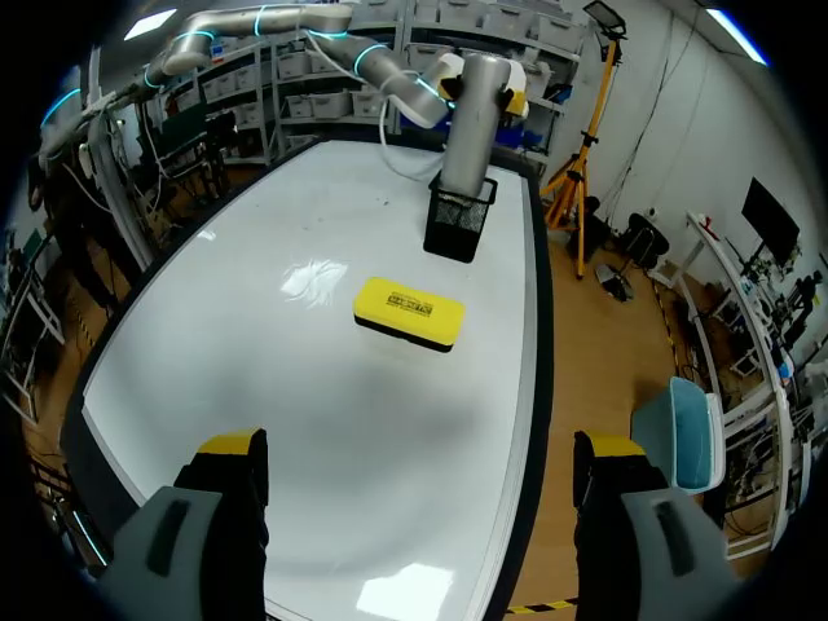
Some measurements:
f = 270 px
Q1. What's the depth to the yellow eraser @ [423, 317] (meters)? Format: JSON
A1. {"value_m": 0.271}

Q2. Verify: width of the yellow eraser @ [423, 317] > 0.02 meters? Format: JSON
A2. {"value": true}

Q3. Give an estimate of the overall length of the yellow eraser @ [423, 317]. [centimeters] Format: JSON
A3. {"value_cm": 11.0}

